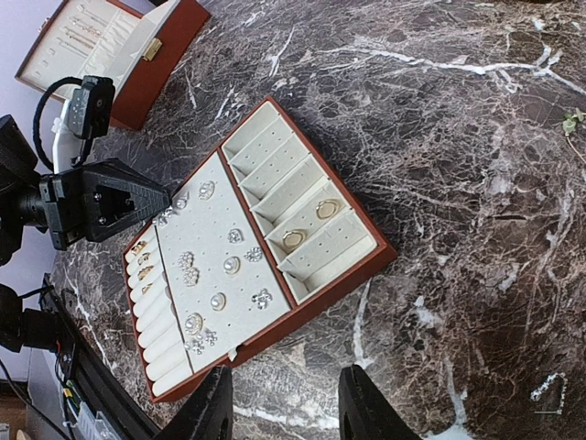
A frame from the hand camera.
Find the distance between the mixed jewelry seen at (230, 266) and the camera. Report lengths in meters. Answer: 0.198 m
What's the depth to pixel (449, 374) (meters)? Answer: 0.128 m
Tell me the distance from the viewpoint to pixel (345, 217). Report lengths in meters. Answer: 0.163 m
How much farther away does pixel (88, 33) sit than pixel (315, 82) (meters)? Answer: 0.214 m
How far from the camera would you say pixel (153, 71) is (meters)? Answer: 0.405 m
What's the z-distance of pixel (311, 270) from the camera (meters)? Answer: 0.175 m
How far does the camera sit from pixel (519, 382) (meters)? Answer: 0.106 m
